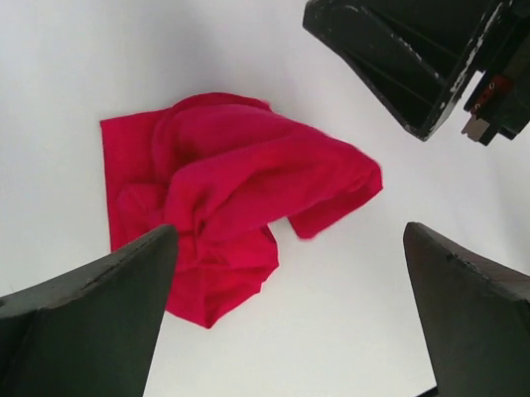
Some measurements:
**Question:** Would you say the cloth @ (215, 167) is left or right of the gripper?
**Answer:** left

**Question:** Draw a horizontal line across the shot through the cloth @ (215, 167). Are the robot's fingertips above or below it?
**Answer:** below

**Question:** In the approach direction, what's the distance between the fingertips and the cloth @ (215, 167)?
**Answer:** 16.2 centimetres

